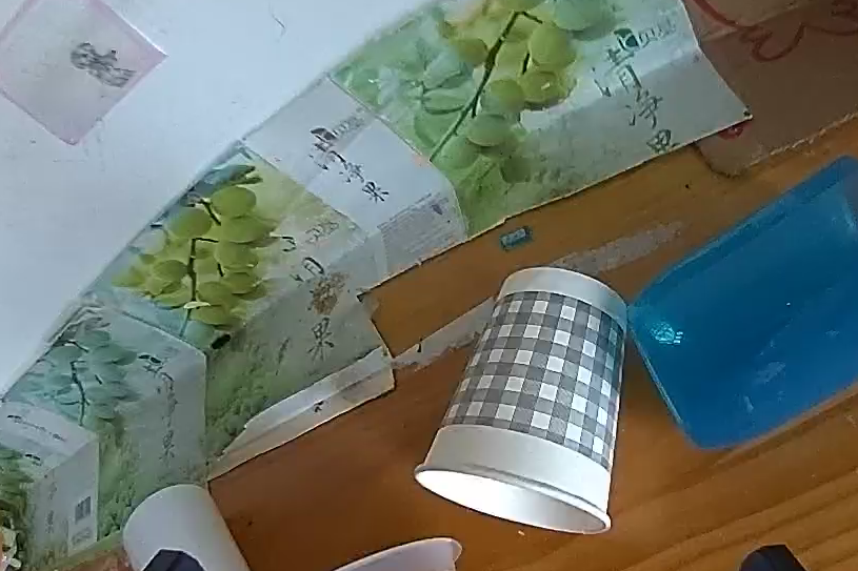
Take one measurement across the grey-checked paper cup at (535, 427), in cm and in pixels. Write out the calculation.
Real size: about 10.2 cm
Opposite edges: (505, 518), (586, 277)
Size in the image = sqrt((586 - 505)^2 + (518 - 277)^2) = 254 px
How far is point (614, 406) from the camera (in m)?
0.226
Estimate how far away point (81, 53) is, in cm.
22.4
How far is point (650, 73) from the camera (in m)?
0.302
